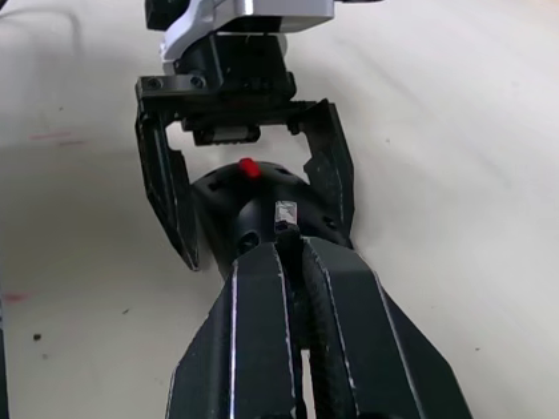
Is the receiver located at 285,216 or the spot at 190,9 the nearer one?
Depth-wise, of the receiver located at 285,216 and the spot at 190,9, the nearer is the receiver located at 285,216.
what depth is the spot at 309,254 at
The distance between the lens and the spot at 309,254 is 8.8cm.
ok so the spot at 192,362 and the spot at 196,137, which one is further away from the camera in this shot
Measured from the camera, the farther of the spot at 192,362 and the spot at 196,137 is the spot at 196,137.
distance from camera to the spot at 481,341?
From the lens, the spot at 481,341 is about 22.6cm away.
